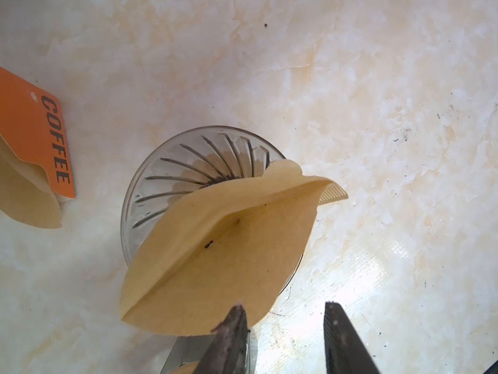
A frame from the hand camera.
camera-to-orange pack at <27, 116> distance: 24 cm.
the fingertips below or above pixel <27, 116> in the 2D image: Below.
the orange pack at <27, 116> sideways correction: Left by 23 cm.
